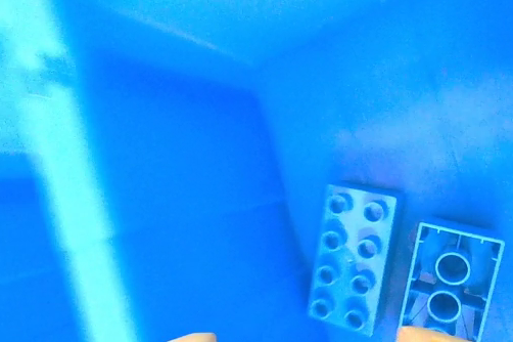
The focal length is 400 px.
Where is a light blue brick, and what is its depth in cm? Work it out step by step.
Location: (358, 214)
Edge pixels: (340, 325), (363, 189)
Span in the image = √((363 - 340)² + (325 - 189)²) = 138 px
Actual span ≈ 6.3 cm
Distance from the camera = focal length × actual span / span in the image = 400 × 6.3 / 138 = 18.3 cm
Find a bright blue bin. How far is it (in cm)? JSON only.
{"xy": [172, 109], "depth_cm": 14.8}
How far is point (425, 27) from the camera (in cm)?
17.3
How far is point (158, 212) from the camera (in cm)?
13.0
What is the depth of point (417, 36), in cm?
17.5
